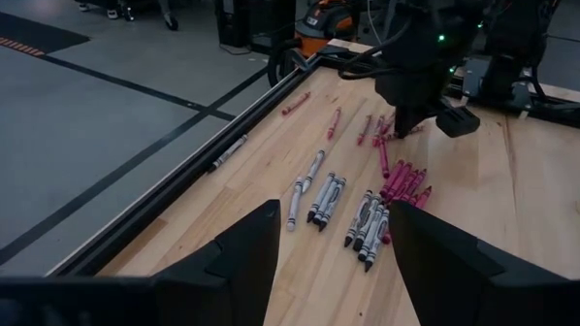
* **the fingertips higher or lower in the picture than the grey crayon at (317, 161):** lower
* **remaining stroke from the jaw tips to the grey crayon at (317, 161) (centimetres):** 31.5
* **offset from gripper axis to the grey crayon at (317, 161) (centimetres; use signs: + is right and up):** [-0.4, -9.4]
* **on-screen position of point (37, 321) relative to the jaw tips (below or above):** below
